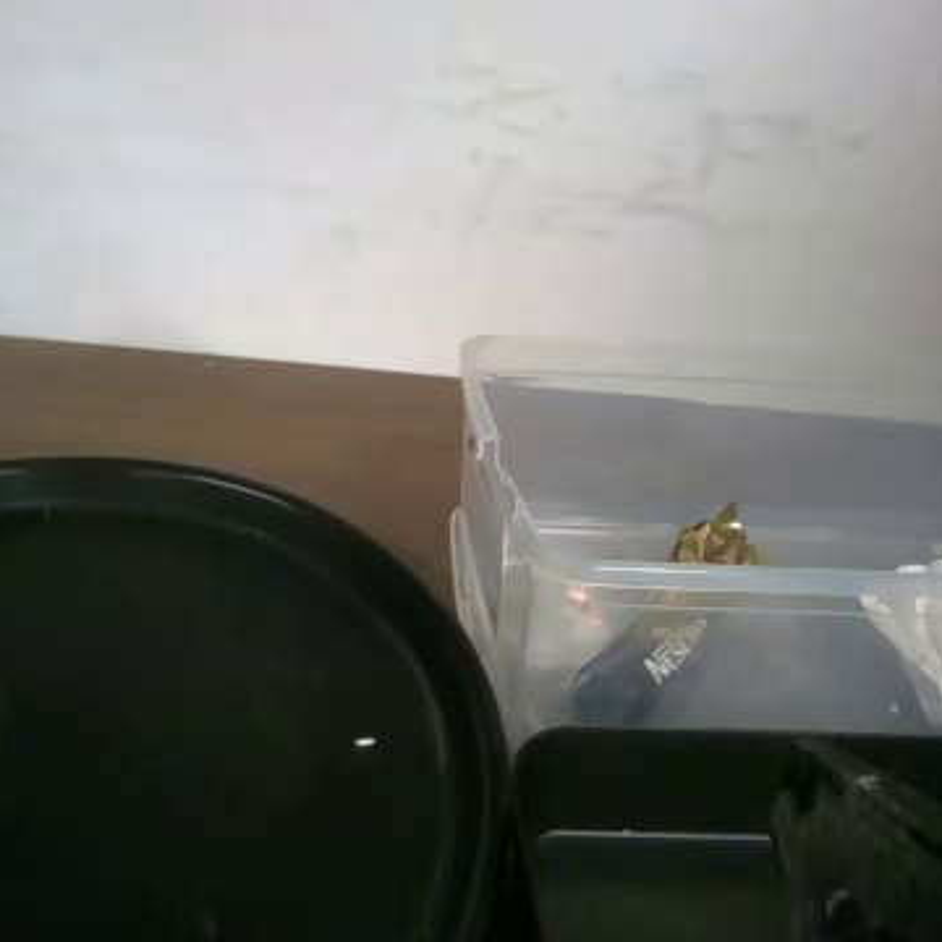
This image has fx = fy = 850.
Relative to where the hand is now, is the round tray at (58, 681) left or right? Left
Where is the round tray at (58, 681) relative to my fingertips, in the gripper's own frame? Left by 12.0 centimeters, down by 14.2 centimeters and forward by 19.4 centimeters
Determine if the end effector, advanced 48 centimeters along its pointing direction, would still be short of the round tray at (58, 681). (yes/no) No
